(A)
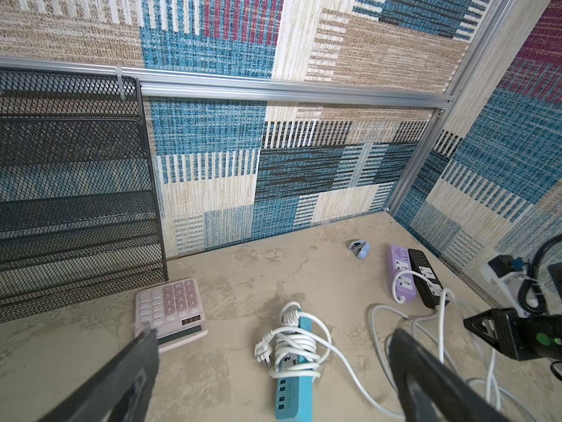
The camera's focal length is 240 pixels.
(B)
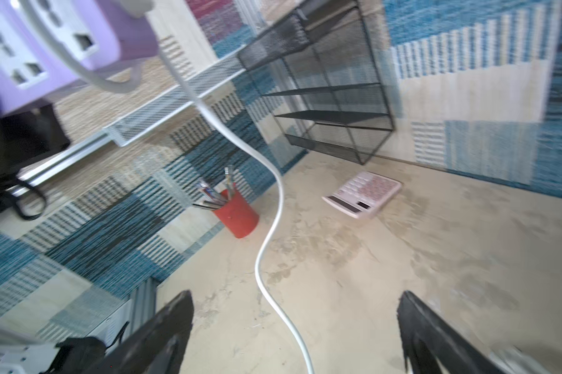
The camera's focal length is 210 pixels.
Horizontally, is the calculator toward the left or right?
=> Right
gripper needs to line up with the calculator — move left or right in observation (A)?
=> Left
